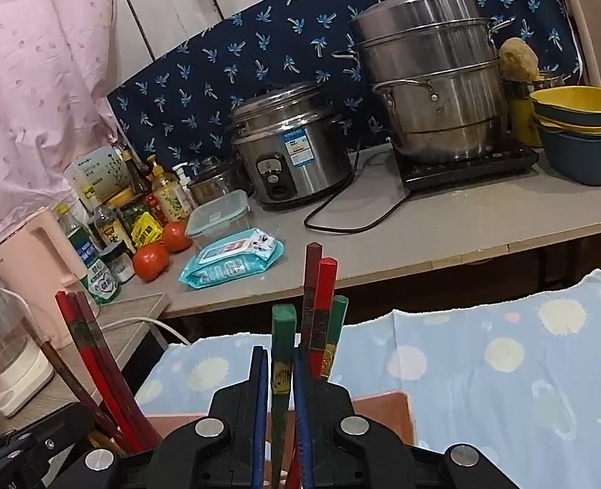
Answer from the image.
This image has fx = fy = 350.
Can you tell me whether the spot at (192, 41) or the spot at (139, 475) is closer to the camera? -> spot at (139, 475)
Tell me the distance from the camera to the spot at (205, 362). (Unit: centimetres) -> 45.5
Depth estimate for the spot at (246, 89), please. (Unit: centimetres) -> 96.6
Which is nearest the camera out of the spot at (570, 302) and the spot at (307, 109)? -> spot at (570, 302)
